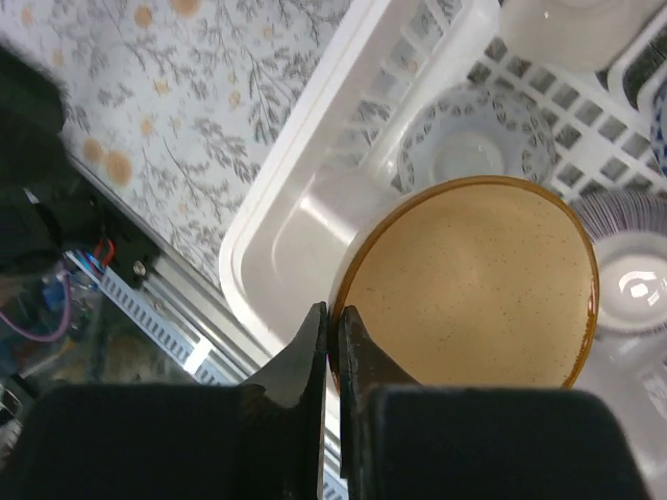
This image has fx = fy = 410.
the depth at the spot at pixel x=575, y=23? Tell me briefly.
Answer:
Estimated at 0.23 m.
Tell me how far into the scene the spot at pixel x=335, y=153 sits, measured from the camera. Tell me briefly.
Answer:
About 0.28 m.
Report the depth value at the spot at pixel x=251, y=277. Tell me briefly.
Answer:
0.28 m, roughly.
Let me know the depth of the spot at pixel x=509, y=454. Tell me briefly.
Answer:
It's 0.03 m away.
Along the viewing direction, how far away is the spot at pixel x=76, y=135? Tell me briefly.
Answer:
About 0.48 m from the camera.
